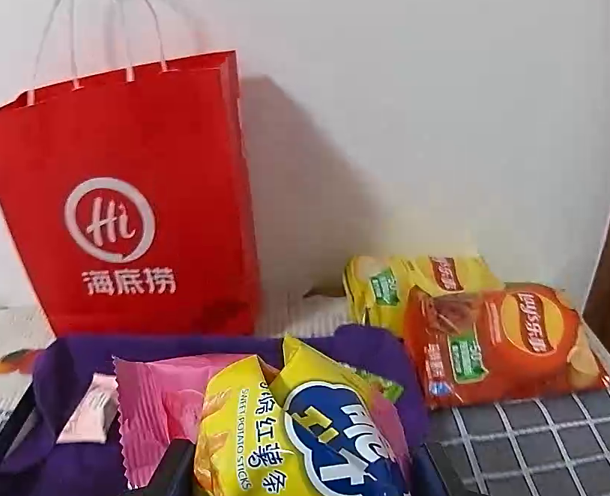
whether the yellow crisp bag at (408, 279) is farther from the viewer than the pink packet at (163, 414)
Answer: yes
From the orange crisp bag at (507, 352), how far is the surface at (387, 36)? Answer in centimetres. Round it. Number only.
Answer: 32
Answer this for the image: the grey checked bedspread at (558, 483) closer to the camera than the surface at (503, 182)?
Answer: yes
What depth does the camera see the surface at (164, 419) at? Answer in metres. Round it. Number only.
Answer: 0.12
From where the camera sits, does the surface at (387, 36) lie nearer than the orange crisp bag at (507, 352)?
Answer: no
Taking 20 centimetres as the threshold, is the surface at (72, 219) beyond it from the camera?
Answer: yes
